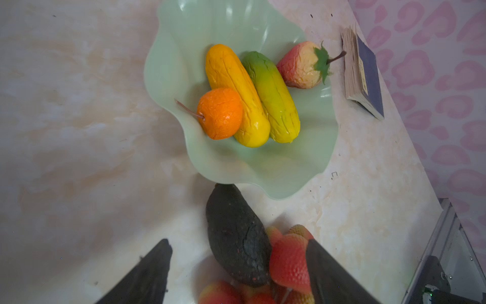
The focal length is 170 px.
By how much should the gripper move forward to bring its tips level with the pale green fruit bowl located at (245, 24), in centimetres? 20.3 cm
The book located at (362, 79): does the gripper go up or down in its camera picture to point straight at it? up
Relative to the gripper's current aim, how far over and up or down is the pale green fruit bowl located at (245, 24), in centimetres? 1.4 cm to the right, 12.6 cm up
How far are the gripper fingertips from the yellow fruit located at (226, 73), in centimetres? 16.2 cm
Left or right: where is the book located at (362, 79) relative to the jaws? right
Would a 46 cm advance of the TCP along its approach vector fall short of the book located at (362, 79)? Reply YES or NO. NO
